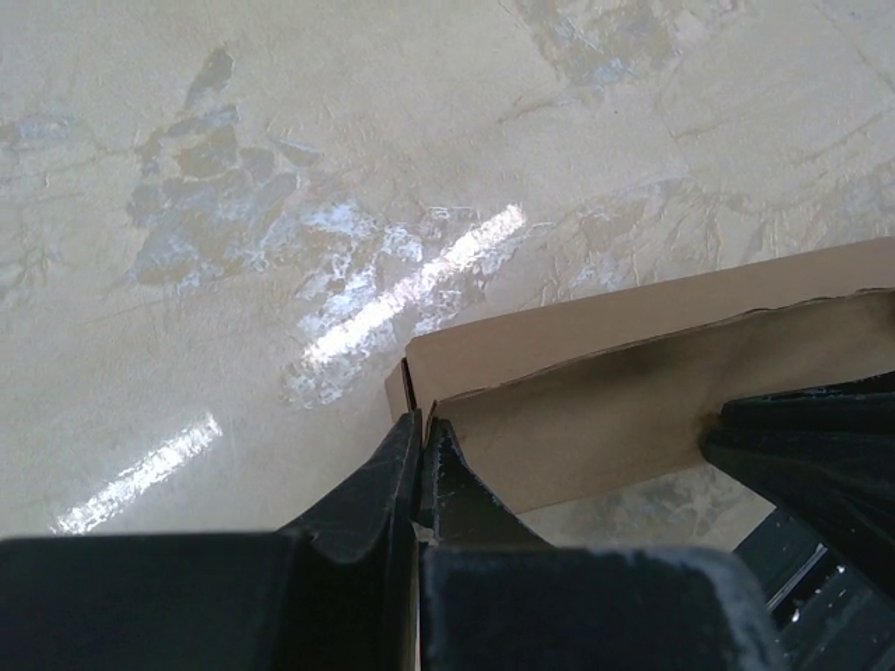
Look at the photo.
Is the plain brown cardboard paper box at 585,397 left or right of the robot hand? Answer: right
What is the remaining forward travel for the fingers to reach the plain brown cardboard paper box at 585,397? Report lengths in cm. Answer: 1.7
